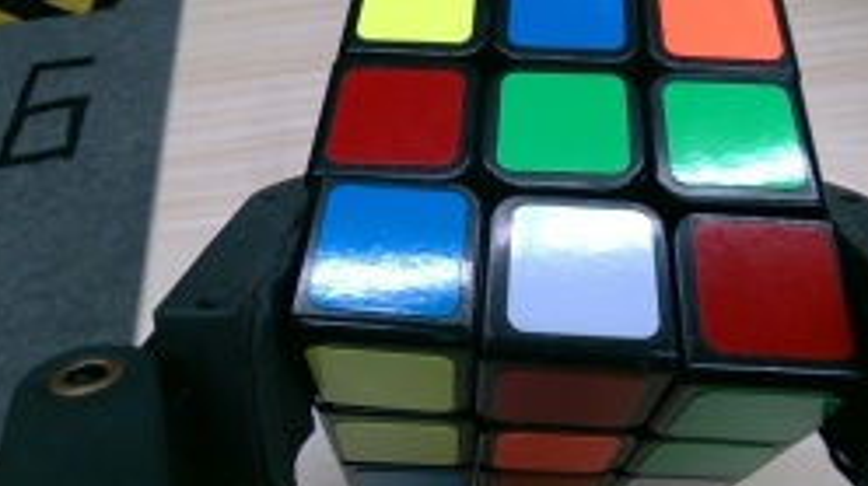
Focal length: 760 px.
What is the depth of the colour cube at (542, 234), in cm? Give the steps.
Actual span ≈ 5.2 cm
Endpoints: (308, 227), (833, 243)
Span in the image = √((833 − 308)² + (243 − 227)²) = 525 px
Depth = focal length × actual span ÷ span in the image = 760 × 5.2 ÷ 525 = 7.5 cm
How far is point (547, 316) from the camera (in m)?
0.069
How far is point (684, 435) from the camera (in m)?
0.081
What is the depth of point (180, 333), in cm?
6.5
